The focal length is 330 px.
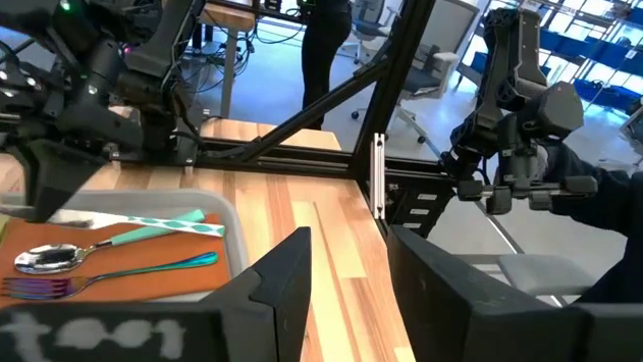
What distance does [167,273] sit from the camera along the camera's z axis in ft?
1.26

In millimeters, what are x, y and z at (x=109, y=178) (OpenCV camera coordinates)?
(-319, -3, 494)

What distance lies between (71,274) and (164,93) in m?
0.25

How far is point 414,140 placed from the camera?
2.82m

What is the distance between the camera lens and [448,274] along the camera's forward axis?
0.233ft

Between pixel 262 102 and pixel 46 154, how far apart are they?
249.5 centimetres

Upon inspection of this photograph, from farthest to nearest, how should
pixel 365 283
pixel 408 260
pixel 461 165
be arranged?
pixel 461 165
pixel 365 283
pixel 408 260

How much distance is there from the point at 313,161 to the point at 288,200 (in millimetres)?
122

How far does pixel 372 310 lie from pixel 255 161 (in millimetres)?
327

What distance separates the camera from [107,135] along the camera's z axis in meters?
0.29

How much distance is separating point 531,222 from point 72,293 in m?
2.64

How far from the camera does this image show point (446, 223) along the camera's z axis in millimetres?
2045

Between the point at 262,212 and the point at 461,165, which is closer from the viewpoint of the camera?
the point at 262,212

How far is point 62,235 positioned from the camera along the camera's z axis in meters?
0.39

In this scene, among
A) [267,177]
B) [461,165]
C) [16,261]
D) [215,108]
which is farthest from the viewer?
[215,108]

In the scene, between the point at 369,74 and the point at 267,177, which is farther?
the point at 267,177

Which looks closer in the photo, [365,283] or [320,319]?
[320,319]

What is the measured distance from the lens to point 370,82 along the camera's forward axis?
1.772ft

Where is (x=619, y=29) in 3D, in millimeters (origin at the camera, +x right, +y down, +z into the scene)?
(3308, -1687, 3634)

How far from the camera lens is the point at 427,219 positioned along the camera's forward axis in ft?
2.50

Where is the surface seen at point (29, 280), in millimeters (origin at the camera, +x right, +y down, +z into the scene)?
(-295, 101, 331)

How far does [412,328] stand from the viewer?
0.09 metres

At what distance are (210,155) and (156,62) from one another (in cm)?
17.8
